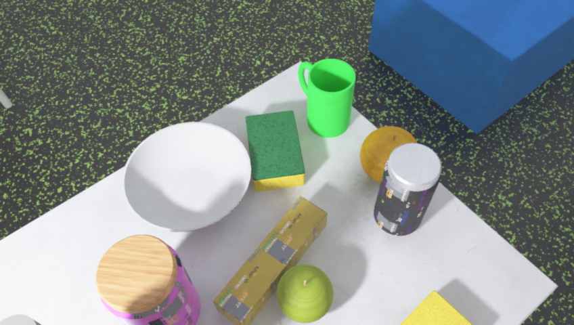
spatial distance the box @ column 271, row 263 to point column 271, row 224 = 8.1 centimetres
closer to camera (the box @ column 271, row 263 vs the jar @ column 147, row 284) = the jar
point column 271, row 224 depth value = 66.9 centimetres
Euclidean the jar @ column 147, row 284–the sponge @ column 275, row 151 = 27.5 centimetres
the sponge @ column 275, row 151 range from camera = 69.0 centimetres
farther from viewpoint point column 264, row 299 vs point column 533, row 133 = point column 533, row 133
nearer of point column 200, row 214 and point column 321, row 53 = point column 200, row 214
